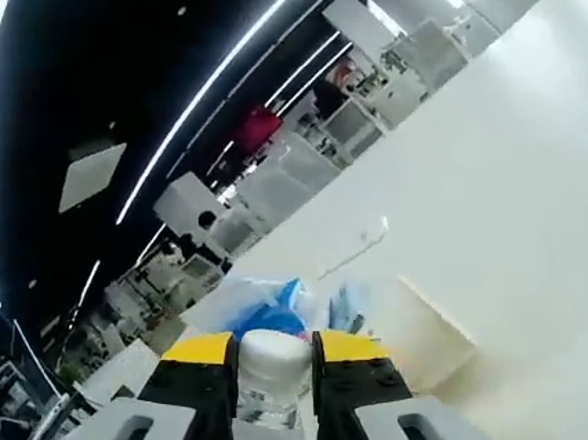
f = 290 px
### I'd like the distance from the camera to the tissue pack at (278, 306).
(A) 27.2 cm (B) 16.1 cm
(A)

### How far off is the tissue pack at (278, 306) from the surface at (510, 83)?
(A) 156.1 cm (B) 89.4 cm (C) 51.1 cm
(C)

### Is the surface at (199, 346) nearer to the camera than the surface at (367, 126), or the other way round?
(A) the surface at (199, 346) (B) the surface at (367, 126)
(A)

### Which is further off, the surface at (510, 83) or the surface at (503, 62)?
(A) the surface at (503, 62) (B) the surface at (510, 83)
(A)

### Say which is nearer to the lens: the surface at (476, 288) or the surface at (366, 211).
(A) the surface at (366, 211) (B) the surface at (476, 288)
(B)

